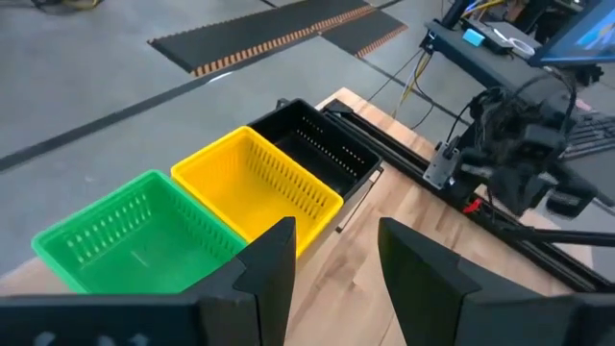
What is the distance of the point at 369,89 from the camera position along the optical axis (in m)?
2.671

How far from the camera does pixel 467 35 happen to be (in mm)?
1062

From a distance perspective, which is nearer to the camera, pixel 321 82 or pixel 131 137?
pixel 131 137

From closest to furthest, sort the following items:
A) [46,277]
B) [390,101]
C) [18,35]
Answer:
[46,277] → [18,35] → [390,101]

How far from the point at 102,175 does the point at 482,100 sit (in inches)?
62.13

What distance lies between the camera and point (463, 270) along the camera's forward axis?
0.219ft

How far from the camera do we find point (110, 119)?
167.9cm

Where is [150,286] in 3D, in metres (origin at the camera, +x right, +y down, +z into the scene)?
(-0.151, 0.105, 0.292)

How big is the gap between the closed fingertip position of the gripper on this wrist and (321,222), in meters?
0.220

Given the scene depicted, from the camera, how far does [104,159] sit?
59.55 inches

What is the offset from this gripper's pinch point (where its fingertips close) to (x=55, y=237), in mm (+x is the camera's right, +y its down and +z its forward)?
(-215, 31, 138)

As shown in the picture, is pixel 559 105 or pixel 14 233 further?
pixel 14 233

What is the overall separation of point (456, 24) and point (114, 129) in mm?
1682

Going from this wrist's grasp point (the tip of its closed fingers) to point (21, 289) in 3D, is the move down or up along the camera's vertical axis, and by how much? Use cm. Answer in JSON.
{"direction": "down", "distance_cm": 8.0}

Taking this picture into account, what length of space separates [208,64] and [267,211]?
216.4cm

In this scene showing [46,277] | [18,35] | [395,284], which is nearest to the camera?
[395,284]

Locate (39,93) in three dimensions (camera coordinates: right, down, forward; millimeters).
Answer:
(-1449, -442, 1650)

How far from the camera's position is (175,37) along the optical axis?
7.696ft

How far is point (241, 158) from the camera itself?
15.36 inches

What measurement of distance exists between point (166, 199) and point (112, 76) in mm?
2001

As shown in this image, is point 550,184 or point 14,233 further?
point 14,233

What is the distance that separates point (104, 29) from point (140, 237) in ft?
8.167

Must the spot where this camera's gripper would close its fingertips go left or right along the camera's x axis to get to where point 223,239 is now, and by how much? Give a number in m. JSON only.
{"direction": "left", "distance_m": 0.092}

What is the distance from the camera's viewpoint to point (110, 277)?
285mm

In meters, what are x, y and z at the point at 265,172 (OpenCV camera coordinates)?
(-0.055, -0.005, 0.385)

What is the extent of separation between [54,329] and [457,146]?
890 mm

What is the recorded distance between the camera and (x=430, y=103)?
276.9cm
